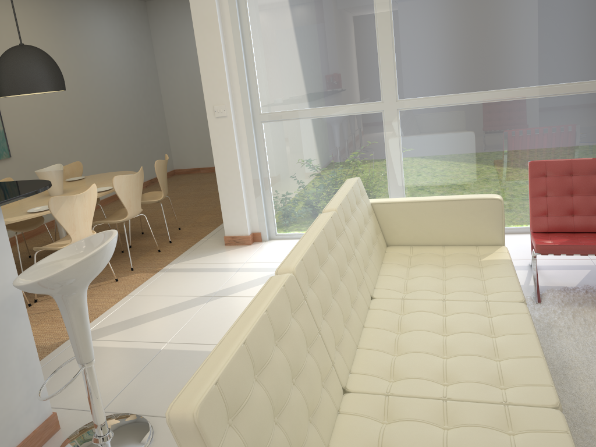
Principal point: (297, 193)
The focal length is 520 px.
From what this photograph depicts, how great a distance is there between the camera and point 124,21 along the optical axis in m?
8.60

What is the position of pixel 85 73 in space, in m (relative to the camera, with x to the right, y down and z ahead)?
(-3.14, -1.76, 7.60)

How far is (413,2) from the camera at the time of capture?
4360mm

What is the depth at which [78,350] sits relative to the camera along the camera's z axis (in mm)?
2267

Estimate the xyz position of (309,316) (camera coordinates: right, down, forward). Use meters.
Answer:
(0.04, 0.44, 1.81)

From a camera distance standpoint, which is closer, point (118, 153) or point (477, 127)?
point (477, 127)

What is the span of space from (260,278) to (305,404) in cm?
270

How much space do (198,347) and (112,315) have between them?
3.29 ft

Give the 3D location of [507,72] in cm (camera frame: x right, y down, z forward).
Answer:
(175, -101, 430)

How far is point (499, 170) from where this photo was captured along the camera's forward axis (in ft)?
14.8

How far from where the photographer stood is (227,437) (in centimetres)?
118

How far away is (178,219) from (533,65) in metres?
4.36

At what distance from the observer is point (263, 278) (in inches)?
167

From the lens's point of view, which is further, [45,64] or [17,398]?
[45,64]

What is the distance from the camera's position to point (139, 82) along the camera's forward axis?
29.3 feet

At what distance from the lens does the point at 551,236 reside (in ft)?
11.6

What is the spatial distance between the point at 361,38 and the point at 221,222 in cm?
276

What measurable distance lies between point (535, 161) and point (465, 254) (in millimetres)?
1052

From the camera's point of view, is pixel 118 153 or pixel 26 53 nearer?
pixel 26 53

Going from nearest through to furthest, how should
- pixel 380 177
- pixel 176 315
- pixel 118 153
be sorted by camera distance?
pixel 176 315, pixel 380 177, pixel 118 153

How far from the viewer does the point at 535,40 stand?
4190 mm

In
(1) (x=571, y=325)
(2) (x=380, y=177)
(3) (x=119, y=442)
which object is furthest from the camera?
(2) (x=380, y=177)

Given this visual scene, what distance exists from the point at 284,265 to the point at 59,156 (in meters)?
6.08
